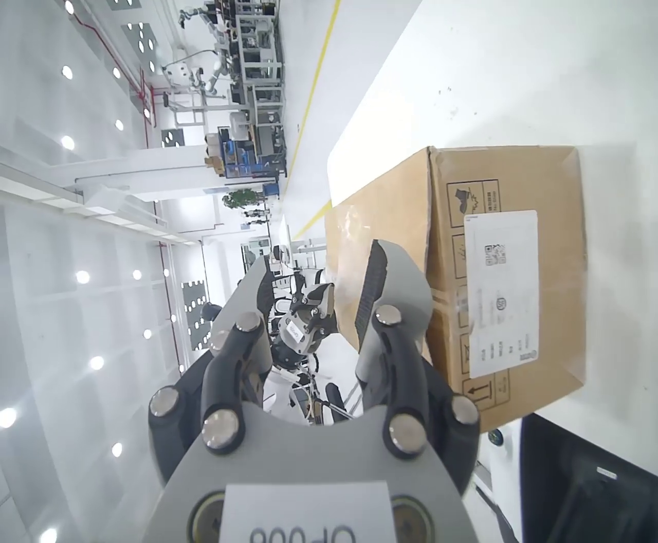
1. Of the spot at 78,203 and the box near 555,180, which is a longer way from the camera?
the spot at 78,203
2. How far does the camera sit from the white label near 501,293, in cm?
18.7 cm
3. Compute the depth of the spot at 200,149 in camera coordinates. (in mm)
5495 mm
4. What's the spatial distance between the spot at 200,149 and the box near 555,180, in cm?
649.4 cm
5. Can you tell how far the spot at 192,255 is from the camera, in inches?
295.7 in
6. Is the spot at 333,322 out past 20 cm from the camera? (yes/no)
yes
